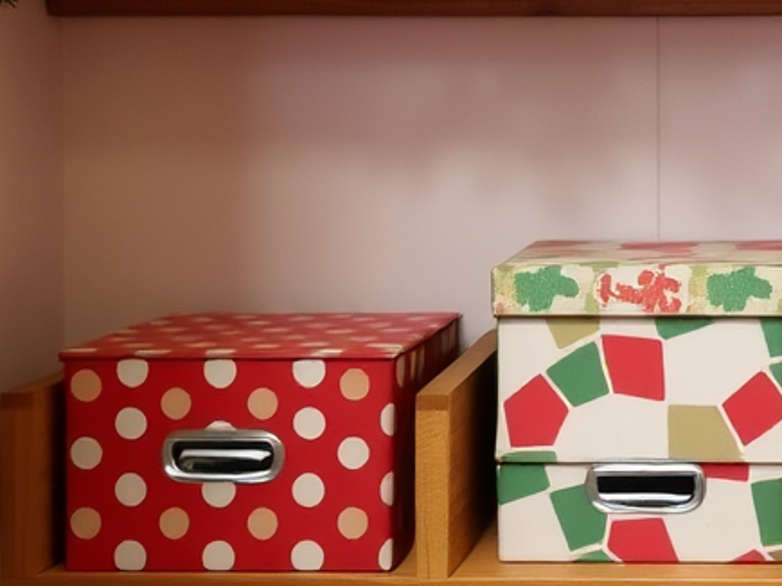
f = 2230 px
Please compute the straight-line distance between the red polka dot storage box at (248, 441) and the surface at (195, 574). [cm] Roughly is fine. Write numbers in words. Ten centimetres
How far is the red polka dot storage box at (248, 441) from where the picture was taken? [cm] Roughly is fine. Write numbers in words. One hundred fifty-eight centimetres
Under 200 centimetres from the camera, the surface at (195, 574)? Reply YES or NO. YES
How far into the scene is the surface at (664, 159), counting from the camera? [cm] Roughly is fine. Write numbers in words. One hundred eighty-one centimetres
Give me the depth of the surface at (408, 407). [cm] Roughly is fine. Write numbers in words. One hundred sixty-three centimetres
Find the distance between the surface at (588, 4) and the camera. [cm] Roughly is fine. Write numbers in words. One hundred seventy-seven centimetres
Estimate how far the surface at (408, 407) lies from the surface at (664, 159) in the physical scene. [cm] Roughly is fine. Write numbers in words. Thirty-two centimetres
